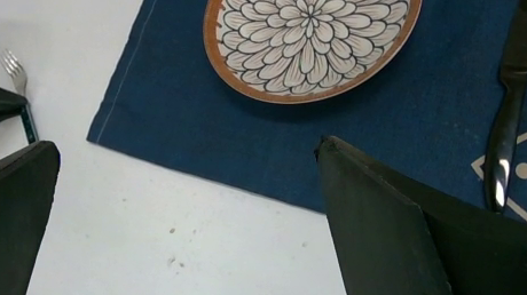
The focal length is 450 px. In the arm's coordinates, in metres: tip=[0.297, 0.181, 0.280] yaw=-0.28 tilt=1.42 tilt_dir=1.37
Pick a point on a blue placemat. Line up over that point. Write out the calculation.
Blue placemat: pixel (423, 114)
Spot straight below the gripper: (358, 262)
Offset right in the image ≈ 0.072 m
Offset up in the image ≈ 0.105 m
Image right, in the arm's axes = (cos(yaw), sin(yaw)) = (cos(-0.28), sin(-0.28)) = (0.961, -0.276)
Image up, in the arm's axes = (-sin(yaw), cos(yaw)) = (0.276, 0.961)
Move = offset right × image right + offset up × image up = 0.072 × (0.961, -0.276) + 0.105 × (0.276, 0.961) = (0.098, 0.081) m
Target = tip + move = (0.297, 0.181) + (0.098, 0.081) = (0.395, 0.262) m
Length of the move = √(0.098² + 0.081²) = 0.127 m
Lined up before the move (within 0.02 m)? 0.127 ≥ 0.02, so no
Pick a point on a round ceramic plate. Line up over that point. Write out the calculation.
Round ceramic plate: pixel (316, 4)
Spot straight below the gripper: (358, 262)
Offset right in the image ≈ 0.008 m (measured in the arm's xy plane; from this camera angle, the point appears left of the landing spot)
Offset up in the image ≈ 0.236 m
Image right, in the arm's axes = (cos(yaw), sin(yaw)) = (cos(-0.28), sin(-0.28)) = (0.961, -0.276)
Image up, in the arm's axes = (-sin(yaw), cos(yaw)) = (0.276, 0.961)
Move = offset right × image right + offset up × image up = 0.008 × (0.961, -0.276) + 0.236 × (0.276, 0.961) = (0.073, 0.225) m
Target = tip + move = (0.297, 0.181) + (0.073, 0.225) = (0.370, 0.406) m
Length of the move = √(0.073² + 0.225²) = 0.237 m
Lined up before the move (within 0.02 m)? 0.237 ≥ 0.02, so no
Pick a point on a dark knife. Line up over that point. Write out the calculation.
Dark knife: pixel (522, 41)
Spot straight below the gripper: (358, 262)
Offset right in the image ≈ 0.153 m
Offset up in the image ≈ 0.144 m
Image right, in the arm's axes = (cos(yaw), sin(yaw)) = (cos(-0.28), sin(-0.28)) = (0.961, -0.276)
Image up, in the arm's axes = (-sin(yaw), cos(yaw)) = (0.276, 0.961)
Move = offset right × image right + offset up × image up = 0.153 × (0.961, -0.276) + 0.144 × (0.276, 0.961) = (0.187, 0.096) m
Target = tip + move = (0.297, 0.181) + (0.187, 0.096) = (0.484, 0.277) m
Length of the move = √(0.187² + 0.096²) = 0.210 m
Lined up before the move (within 0.02 m)? 0.210 ≥ 0.02, so no
